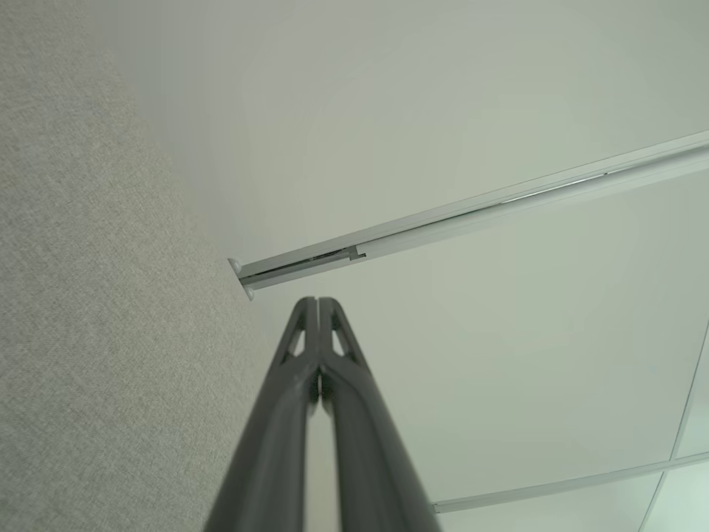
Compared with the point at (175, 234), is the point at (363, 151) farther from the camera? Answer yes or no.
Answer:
yes
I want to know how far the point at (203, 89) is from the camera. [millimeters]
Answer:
Looks like 602 mm.
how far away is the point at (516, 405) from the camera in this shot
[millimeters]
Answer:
About 1007 mm from the camera.
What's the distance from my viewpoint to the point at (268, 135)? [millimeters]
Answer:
Its depth is about 646 mm.
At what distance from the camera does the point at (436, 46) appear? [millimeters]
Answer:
Somewhere near 604 mm.
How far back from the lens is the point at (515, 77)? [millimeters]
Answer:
634 mm or so.
